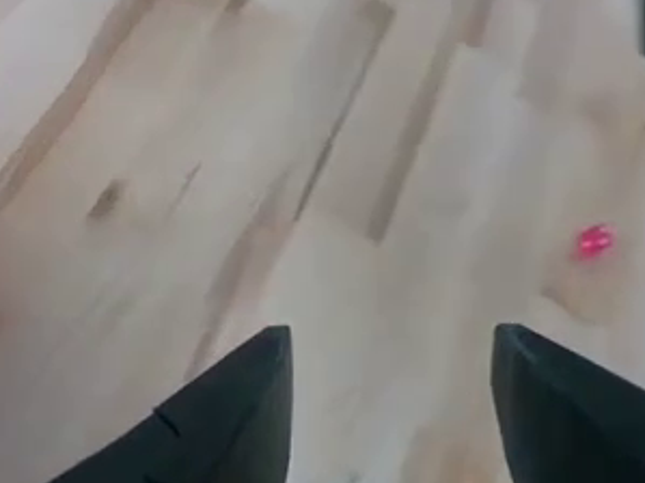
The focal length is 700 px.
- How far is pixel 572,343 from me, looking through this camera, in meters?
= 0.359
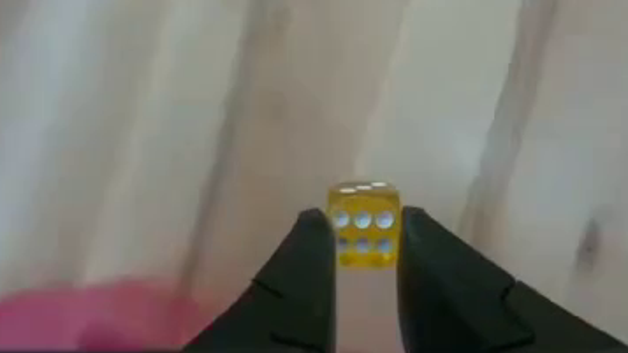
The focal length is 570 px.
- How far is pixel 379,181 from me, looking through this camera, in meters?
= 0.212
